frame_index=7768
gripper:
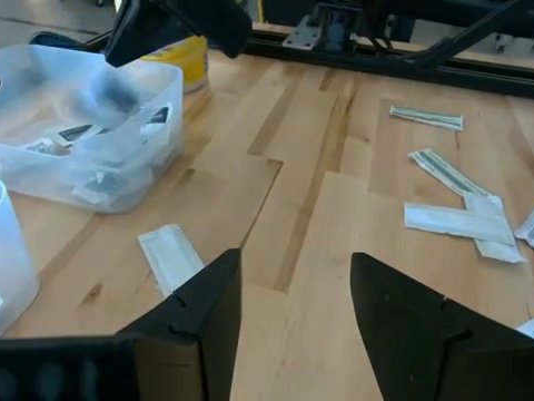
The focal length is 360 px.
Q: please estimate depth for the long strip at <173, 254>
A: 276 mm
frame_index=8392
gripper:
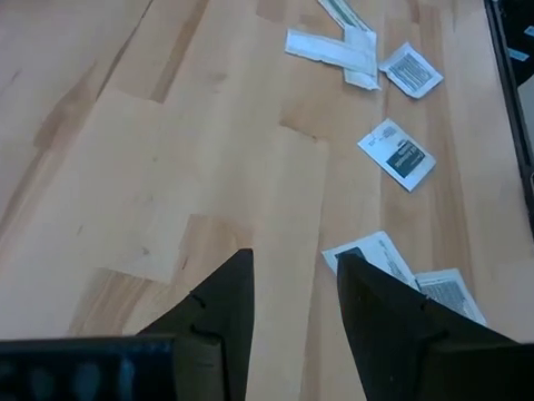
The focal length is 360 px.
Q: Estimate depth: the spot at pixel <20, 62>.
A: 255 mm
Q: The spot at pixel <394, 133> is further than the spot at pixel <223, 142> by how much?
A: 44 mm
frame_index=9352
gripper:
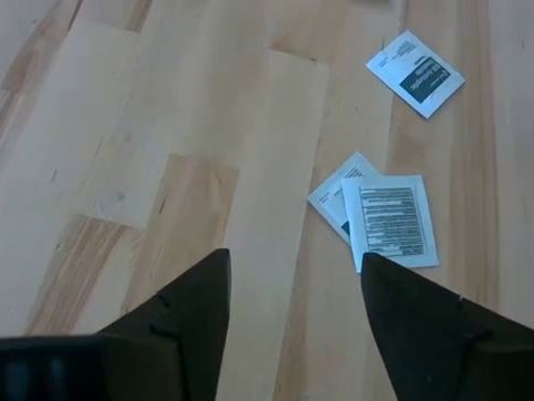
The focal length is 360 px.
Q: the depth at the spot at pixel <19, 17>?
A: 234 mm
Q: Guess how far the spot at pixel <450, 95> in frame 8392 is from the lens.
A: 356 mm
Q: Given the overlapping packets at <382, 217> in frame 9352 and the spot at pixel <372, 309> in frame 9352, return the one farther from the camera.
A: the overlapping packets at <382, 217> in frame 9352
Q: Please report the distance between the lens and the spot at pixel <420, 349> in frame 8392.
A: 60 mm
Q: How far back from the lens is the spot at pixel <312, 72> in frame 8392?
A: 323 mm
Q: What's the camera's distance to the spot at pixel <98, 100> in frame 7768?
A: 402 mm
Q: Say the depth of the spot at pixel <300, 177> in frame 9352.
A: 221 mm
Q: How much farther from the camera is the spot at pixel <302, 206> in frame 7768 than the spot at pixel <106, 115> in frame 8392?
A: 72 mm
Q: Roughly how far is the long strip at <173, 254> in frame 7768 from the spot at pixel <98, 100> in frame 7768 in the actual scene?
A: 230 mm
